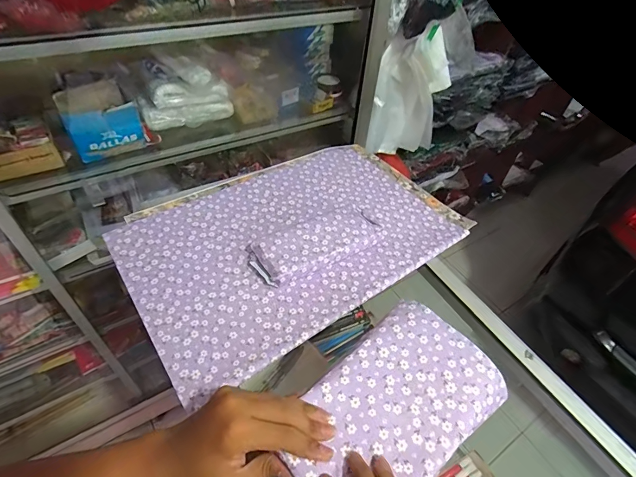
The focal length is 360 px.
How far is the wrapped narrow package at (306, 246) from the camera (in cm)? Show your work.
Edges: (252, 270), (370, 218)
Actual span: about 19.9 cm
Span in pixels = sqrt((370 - 252)^2 + (270 - 218)^2) = 129 px
Depth = focal length * actual span / span in pixels = 360 * 19.9 / 129 = 55.5 cm
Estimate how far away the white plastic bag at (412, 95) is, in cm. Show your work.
Edges: (435, 21), (411, 152)
Actual span: about 34.2 cm
Span in pixels = sqrt((435 - 411)^2 + (152 - 21)^2) = 133 px
Depth = focal length * actual span / span in pixels = 360 * 34.2 / 133 = 92.6 cm
